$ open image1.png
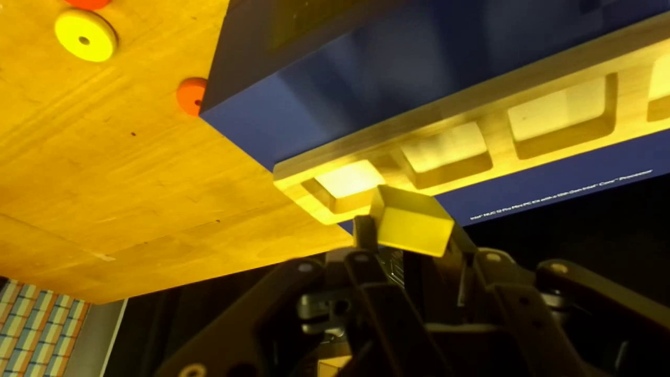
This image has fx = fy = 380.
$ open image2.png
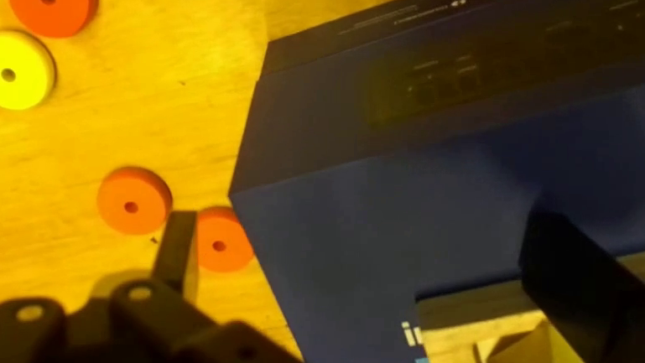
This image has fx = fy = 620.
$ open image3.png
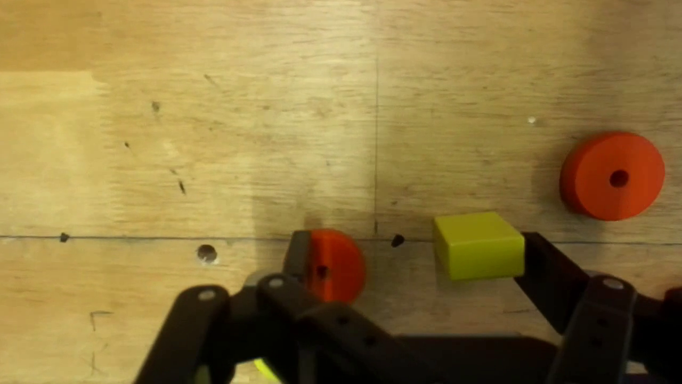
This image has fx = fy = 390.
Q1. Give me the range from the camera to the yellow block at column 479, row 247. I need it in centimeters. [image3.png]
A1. 14.1

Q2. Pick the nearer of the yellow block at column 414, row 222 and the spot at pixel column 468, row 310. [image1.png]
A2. spot at pixel column 468, row 310

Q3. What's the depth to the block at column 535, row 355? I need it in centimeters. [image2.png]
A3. 16.8

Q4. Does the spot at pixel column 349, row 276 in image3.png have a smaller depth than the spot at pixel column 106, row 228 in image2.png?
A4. Yes.

